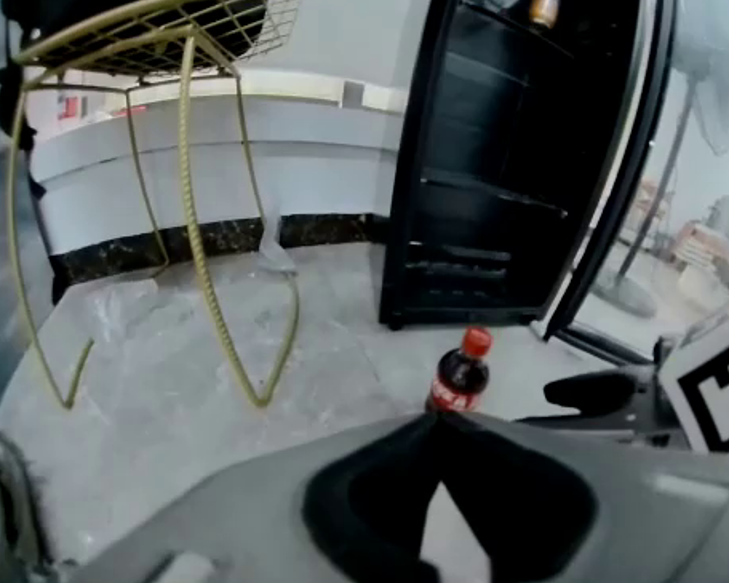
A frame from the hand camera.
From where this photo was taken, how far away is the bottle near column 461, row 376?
0.232 meters.
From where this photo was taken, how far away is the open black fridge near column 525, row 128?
0.455 meters.
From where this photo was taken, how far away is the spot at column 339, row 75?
0.688 meters.
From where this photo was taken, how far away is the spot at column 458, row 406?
0.242 meters.
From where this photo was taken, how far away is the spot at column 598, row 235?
0.286 meters.
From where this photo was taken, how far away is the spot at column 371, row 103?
0.761 meters.
